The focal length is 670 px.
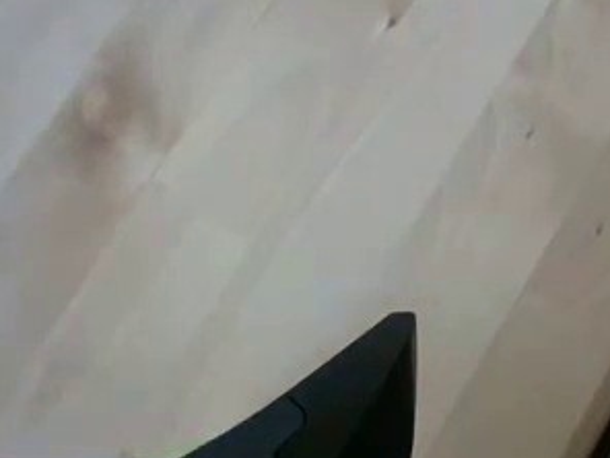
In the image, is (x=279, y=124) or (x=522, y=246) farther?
(x=279, y=124)

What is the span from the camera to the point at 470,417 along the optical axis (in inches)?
9.28

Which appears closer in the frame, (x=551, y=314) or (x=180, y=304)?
(x=551, y=314)

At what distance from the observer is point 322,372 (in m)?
0.08

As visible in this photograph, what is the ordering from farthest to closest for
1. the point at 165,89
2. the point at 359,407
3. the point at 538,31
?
the point at 165,89
the point at 538,31
the point at 359,407

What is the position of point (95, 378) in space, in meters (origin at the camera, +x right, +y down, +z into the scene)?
(-0.074, 0.055, 0.264)

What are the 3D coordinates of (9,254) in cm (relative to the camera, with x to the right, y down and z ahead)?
(-10.7, 1.0, 27.8)

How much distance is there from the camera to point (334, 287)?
0.827 ft

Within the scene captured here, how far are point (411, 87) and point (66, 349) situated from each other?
161 mm

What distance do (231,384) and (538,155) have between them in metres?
0.14

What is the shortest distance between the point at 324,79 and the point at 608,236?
12.5 centimetres

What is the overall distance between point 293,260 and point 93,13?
0.13m

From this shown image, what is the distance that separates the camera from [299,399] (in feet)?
0.25

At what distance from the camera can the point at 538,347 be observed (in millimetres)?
234

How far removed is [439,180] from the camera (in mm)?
250

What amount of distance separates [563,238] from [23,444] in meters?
0.21

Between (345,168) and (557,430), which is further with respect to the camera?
(345,168)

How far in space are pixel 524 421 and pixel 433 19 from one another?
0.519 feet

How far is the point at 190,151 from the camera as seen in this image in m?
0.27

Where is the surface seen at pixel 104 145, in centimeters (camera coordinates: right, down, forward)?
(-7.4, -3.2, 27.7)

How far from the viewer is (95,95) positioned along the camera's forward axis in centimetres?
28.1

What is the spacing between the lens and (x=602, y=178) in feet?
0.78

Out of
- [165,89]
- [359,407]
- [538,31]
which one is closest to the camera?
[359,407]
